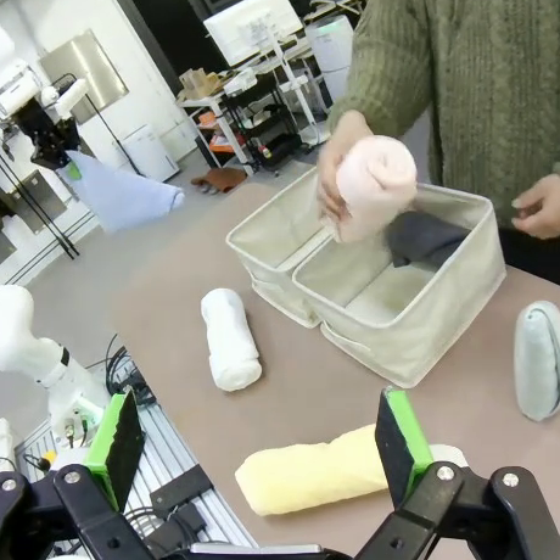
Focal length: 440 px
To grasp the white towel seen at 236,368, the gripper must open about 7.7 cm.
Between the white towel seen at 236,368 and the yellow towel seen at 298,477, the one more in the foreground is the yellow towel.
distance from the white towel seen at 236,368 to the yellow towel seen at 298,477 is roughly 24.3 cm
